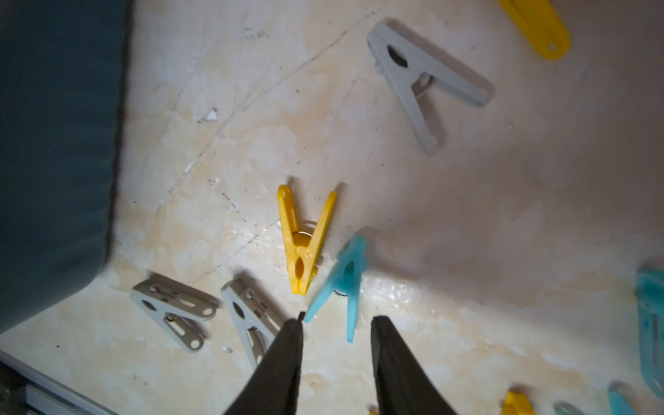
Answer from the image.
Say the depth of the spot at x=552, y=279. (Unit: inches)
4.5in
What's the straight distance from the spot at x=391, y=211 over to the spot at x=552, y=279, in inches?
3.3in
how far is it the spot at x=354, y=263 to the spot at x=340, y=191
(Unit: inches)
1.4in
